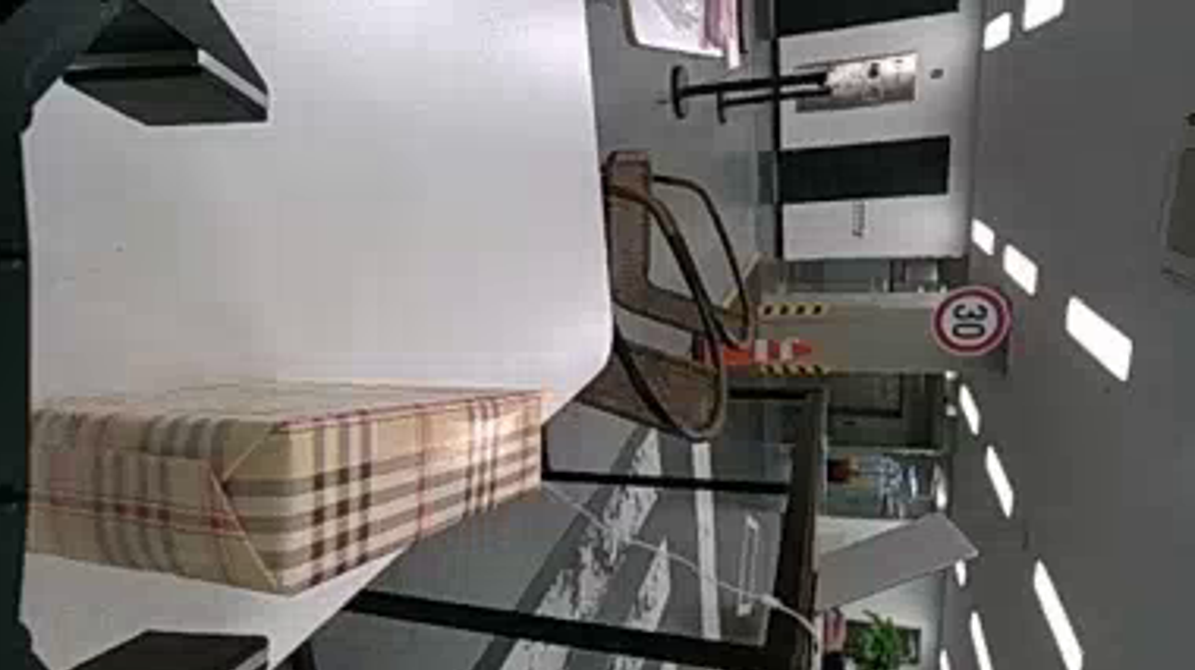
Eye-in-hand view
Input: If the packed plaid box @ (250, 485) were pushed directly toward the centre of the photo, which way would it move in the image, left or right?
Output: right
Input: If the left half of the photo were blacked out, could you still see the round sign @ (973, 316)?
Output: yes
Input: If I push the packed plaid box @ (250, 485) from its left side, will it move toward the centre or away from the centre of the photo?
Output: toward the centre
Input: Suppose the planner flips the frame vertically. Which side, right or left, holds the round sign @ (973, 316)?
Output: right
